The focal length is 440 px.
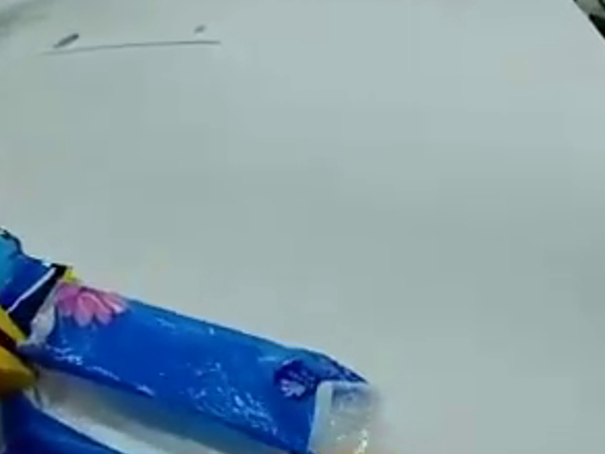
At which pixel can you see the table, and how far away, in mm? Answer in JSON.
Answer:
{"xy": [371, 127], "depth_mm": 289}

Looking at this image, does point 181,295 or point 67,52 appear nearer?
point 181,295

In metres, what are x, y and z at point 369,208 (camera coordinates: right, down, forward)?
(0.036, -0.010, 0.235)

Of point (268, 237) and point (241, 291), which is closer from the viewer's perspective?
point (241, 291)

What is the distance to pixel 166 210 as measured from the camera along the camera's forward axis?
0.800ft

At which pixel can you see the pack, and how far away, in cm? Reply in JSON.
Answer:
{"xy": [164, 376], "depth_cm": 13.0}

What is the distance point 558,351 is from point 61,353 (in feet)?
0.68

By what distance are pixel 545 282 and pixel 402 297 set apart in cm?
7.7

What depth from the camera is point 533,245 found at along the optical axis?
8.30 inches

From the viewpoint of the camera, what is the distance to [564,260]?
0.20 m

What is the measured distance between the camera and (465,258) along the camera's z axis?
0.21m

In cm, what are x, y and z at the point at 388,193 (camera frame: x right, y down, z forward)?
(4.8, -1.9, 24.2)

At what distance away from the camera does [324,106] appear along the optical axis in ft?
1.02

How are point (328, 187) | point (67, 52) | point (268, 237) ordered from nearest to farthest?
point (268, 237)
point (328, 187)
point (67, 52)

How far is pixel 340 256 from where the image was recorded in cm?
21.3

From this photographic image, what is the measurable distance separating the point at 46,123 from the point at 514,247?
37.9cm

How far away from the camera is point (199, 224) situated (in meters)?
0.23

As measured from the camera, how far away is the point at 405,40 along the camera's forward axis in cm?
39.7

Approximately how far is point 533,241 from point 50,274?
24.0 centimetres
